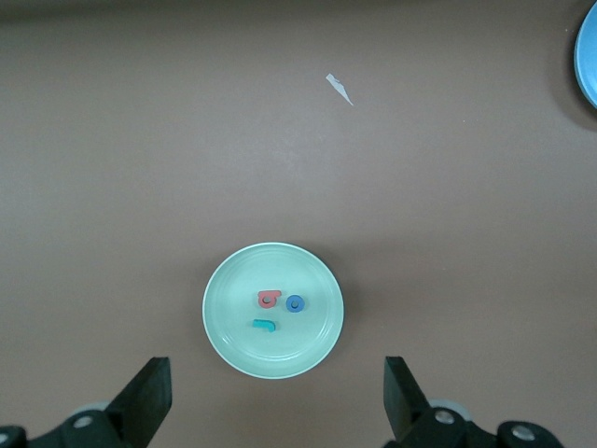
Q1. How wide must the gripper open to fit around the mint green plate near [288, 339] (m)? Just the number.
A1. 0.197

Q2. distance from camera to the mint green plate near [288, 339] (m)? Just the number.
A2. 0.529

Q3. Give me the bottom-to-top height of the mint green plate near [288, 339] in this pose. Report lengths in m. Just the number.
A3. 0.023

